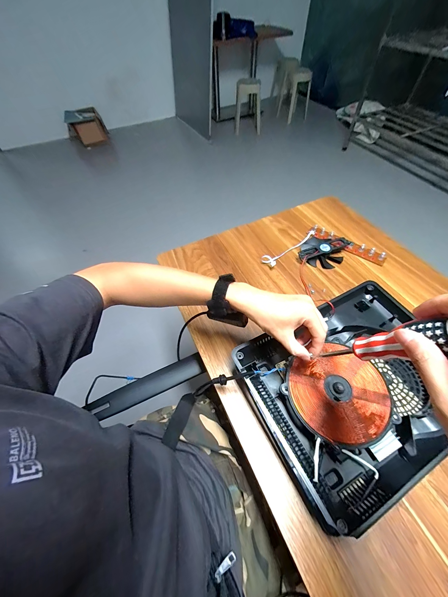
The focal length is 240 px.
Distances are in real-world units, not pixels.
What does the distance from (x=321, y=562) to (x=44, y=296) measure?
19.65 inches

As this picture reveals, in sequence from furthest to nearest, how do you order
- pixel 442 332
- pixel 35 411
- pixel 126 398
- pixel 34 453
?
pixel 126 398, pixel 35 411, pixel 34 453, pixel 442 332

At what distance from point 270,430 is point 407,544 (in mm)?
214

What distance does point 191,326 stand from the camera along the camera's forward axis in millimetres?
503

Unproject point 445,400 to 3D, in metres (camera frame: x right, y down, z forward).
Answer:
(0.142, 0.065, 0.151)

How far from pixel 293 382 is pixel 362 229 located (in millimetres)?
544

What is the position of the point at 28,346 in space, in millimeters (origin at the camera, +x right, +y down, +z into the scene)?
(-224, 55, 270)

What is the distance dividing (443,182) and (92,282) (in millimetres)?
2776

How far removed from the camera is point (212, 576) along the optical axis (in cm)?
34.7

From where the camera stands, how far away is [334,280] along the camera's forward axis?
0.575 metres

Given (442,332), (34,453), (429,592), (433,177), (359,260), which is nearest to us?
(442,332)

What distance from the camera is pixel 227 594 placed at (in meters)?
0.346

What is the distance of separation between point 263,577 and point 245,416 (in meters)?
0.276

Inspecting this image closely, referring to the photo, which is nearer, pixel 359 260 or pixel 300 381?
pixel 300 381

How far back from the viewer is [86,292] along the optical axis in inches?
13.47

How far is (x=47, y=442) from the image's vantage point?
23.4 centimetres

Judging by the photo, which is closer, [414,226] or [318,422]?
[318,422]

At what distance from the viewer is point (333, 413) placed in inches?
14.04

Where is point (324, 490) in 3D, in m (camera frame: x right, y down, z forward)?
(0.140, 0.268, 0.328)

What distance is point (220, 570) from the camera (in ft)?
1.152

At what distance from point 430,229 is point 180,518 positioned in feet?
8.581

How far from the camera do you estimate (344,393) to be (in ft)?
1.209

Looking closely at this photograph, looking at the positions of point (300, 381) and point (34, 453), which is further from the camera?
point (300, 381)
